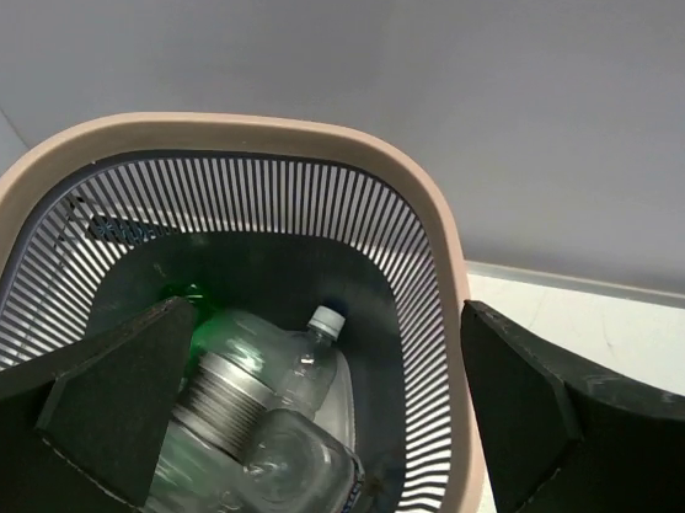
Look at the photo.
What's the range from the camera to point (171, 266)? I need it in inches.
15.4 inches.
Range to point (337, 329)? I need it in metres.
0.439 metres.
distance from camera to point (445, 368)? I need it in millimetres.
259 millimetres.
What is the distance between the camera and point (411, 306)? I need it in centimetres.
31.2 centimetres.
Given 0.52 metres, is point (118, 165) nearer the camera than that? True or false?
True.
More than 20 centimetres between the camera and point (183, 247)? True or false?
True.
